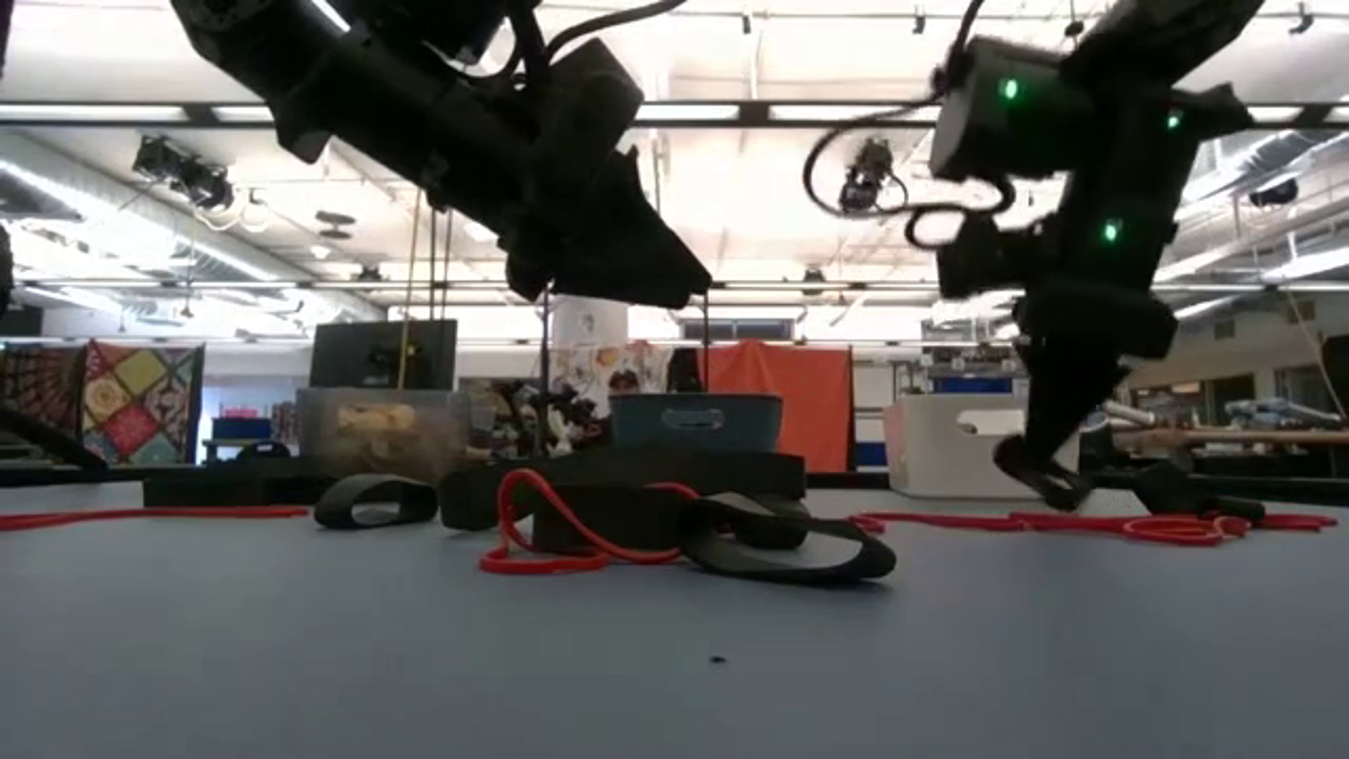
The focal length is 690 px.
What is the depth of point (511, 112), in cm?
33.8
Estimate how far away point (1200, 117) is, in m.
0.348
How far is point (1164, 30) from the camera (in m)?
0.342
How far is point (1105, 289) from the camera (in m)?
0.305
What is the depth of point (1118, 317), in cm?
30.1
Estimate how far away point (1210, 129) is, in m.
0.368
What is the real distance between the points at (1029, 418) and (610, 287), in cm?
24.8
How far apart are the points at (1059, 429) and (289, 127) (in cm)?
42.2
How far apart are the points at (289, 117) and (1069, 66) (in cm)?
39.7
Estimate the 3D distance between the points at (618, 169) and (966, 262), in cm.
19.6
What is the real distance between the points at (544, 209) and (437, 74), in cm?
10.2
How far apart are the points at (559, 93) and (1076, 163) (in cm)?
27.9
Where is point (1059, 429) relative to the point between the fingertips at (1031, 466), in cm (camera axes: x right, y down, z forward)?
0.6, -2.3, -1.8
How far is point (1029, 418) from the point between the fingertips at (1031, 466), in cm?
3.2
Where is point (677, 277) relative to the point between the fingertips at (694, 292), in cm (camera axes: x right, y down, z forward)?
-0.9, -0.3, -3.1
